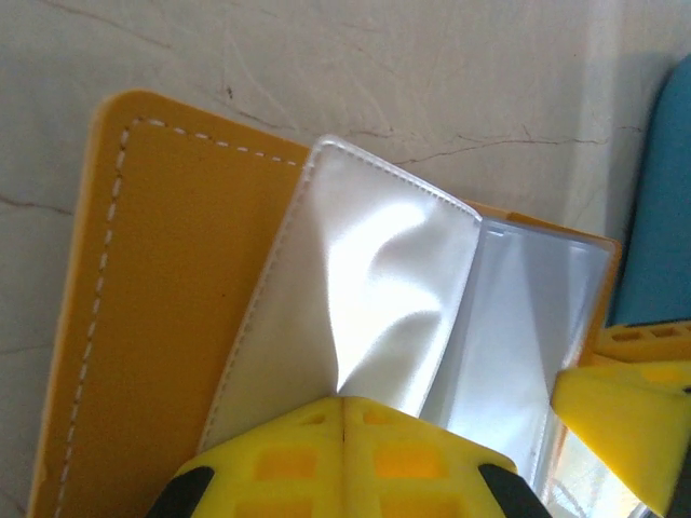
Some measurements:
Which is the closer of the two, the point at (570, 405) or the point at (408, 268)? the point at (408, 268)
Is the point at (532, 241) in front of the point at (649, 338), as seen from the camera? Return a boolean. true
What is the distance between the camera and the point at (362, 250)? roughly 0.085 m
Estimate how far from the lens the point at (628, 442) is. roughly 0.117 m
